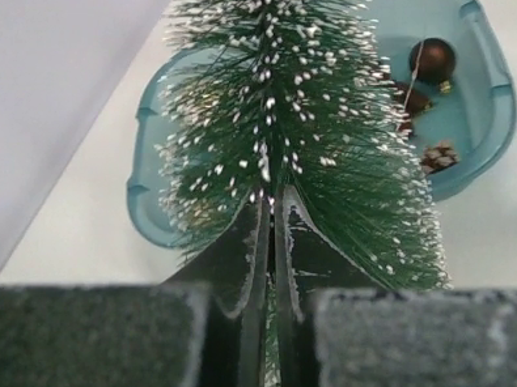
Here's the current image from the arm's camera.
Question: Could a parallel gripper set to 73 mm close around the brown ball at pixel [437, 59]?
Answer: yes

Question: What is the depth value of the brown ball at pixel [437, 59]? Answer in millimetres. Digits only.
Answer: 504

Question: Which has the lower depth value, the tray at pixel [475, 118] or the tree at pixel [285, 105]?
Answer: tree

